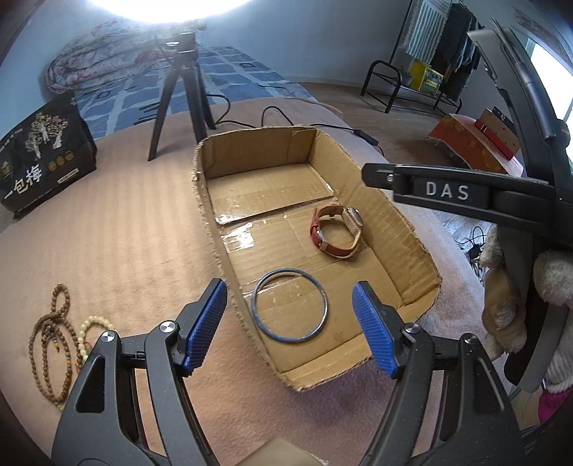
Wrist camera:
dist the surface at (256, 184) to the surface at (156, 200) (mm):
134
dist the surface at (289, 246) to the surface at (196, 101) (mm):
215
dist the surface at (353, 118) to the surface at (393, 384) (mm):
1390
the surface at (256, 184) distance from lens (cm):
27.6
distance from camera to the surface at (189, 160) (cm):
29.9
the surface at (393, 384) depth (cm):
16.1
